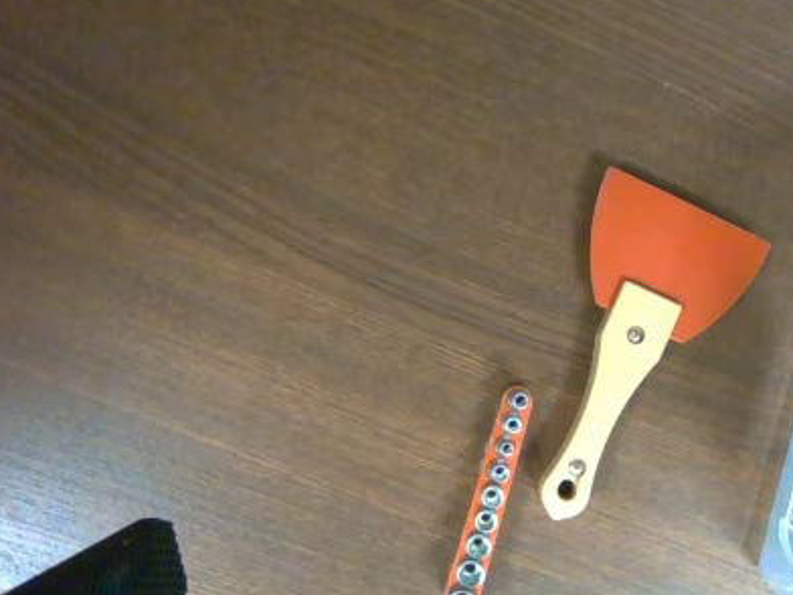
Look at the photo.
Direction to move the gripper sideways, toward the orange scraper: right.
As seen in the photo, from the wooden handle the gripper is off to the left.
